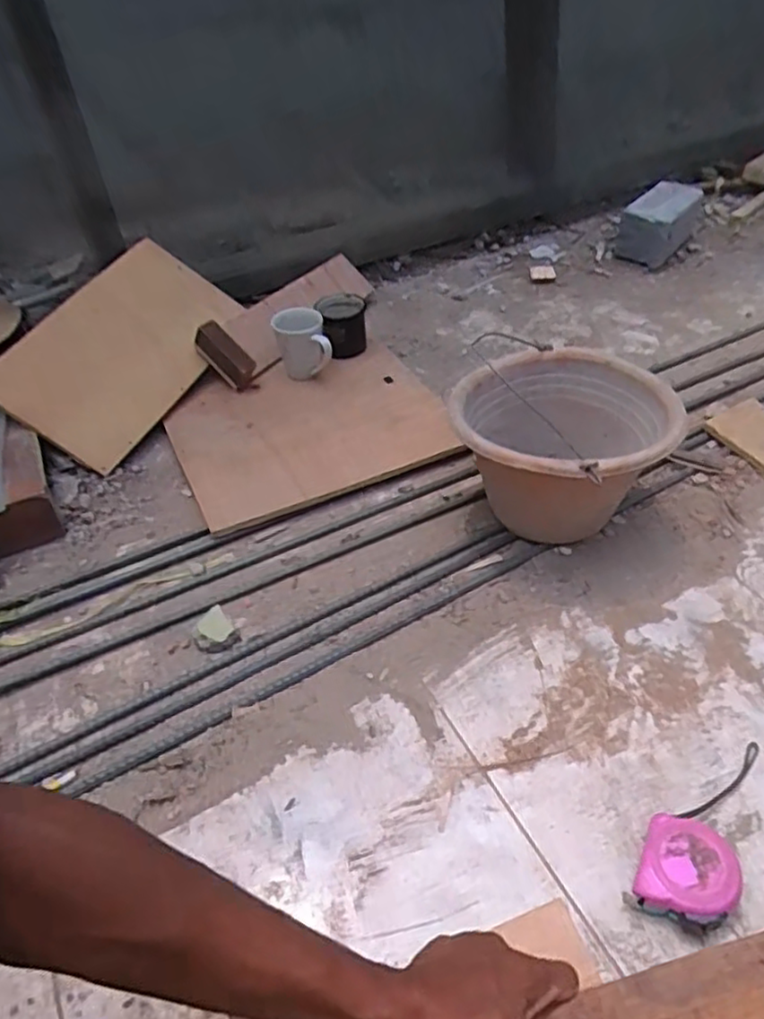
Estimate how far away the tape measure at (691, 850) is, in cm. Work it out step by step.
Edge pixels: (751, 742), (686, 930)
Physical size ≈ 17.6 cm
Size in pixels = sqrt((751 - 686)^2 + (930 - 742)^2) = 199 px
Focal length ≈ 680 px
Depth = focal length * physical size / size in pixels = 680 * 17.6 / 199 = 60.1 cm
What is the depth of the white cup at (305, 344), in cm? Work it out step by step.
Edge pixels: (288, 308), (311, 379)
Physical size ≈ 12.4 cm
Size in pixels = sqrt((311 - 288)^2 + (379 - 308)^2) = 75 px
Depth = focal length * physical size / size in pixels = 680 * 12.4 / 75 = 112.4 cm
